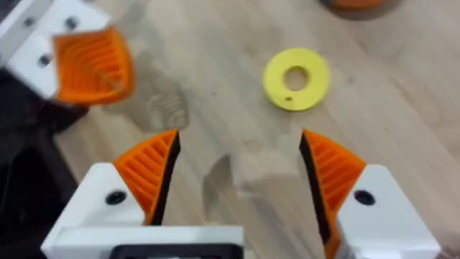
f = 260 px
(1) Can the hand, opened 4 cm, get around the smooth yellow plastic disc @ (288, 99)?
1. Yes
2. No
Solution: 2. No
(2) How far does the smooth yellow plastic disc @ (288, 99) lie from the point of view of this shot?
1. 18 cm
2. 155 cm
3. 75 cm
4. 36 cm
Solution: 4. 36 cm
